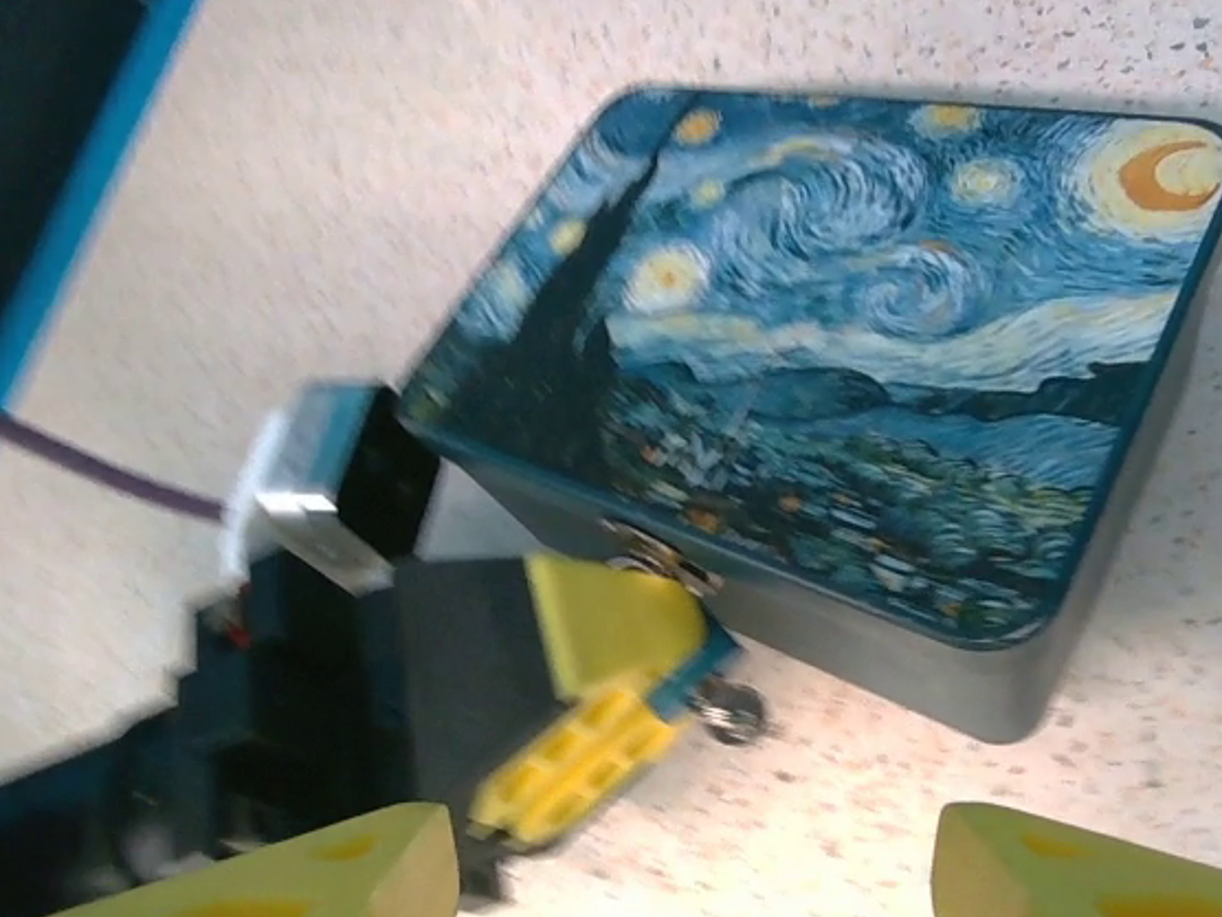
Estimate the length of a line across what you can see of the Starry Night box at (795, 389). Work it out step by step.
Actual span ~ 12.9 cm
Edges: (708, 587), (921, 104)
Span in pixels = sqrt((921 - 708)**2 + (587 - 104)**2) = 528 px
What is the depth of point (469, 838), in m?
0.182
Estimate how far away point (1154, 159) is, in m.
0.177
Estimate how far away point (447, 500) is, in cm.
34.8
